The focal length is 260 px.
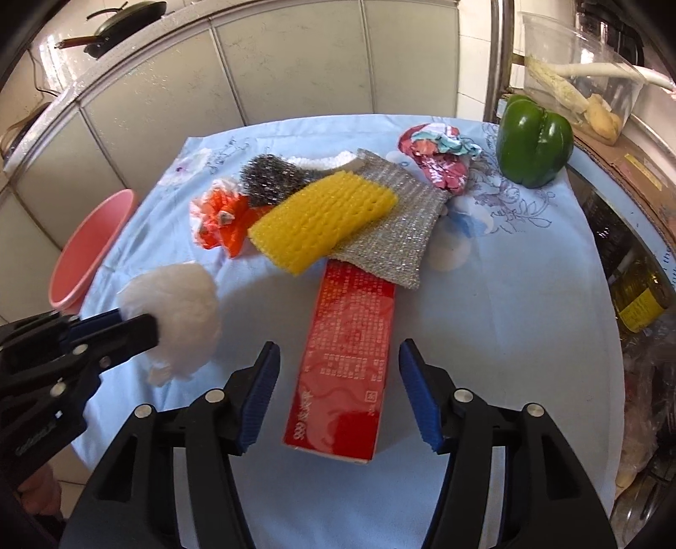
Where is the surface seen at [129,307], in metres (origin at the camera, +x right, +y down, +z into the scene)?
(-0.107, 0.015, 0.100)

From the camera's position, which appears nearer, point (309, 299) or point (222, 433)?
point (222, 433)

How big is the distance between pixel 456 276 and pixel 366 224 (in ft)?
0.23

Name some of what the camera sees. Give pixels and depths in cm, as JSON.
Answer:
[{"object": "red carton", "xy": [347, 363], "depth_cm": 11.4}, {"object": "silver scouring cloth", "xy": [393, 224], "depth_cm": 14.7}]

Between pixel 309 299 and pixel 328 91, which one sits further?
pixel 328 91

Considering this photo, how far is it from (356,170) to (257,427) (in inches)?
6.74

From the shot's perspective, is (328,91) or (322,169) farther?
(328,91)

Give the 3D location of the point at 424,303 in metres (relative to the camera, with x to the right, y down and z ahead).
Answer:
(0.051, 0.015, 0.149)

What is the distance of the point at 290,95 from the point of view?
57.5cm

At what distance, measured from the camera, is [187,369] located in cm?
11.3

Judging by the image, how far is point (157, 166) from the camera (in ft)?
1.80

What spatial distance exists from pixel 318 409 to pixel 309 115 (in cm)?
76.1

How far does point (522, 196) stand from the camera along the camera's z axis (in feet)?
0.61

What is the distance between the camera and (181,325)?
0.357ft

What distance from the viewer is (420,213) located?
158 millimetres

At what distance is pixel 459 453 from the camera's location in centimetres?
5.1

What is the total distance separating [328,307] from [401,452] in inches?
3.32

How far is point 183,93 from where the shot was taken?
1.440ft
